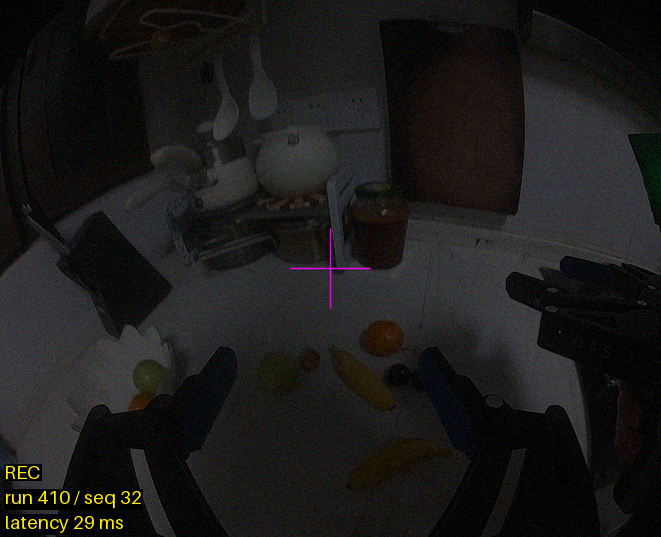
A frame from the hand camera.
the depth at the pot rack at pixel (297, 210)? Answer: About 403mm.
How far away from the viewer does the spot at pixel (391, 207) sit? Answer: About 391mm.
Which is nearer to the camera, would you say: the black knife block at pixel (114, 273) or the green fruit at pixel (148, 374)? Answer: The green fruit.
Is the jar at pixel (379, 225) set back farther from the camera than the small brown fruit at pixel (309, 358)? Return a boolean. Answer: True
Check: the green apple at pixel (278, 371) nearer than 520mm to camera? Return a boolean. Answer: True
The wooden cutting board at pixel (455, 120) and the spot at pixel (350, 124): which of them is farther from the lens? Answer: The spot at pixel (350, 124).
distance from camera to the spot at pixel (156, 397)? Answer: About 66mm.
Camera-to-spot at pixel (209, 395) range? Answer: About 78mm.
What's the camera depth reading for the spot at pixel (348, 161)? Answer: About 504mm.
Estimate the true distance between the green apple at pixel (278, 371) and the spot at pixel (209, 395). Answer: About 187mm.
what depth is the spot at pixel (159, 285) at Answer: About 444mm.
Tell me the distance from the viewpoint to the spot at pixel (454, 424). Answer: About 70mm.
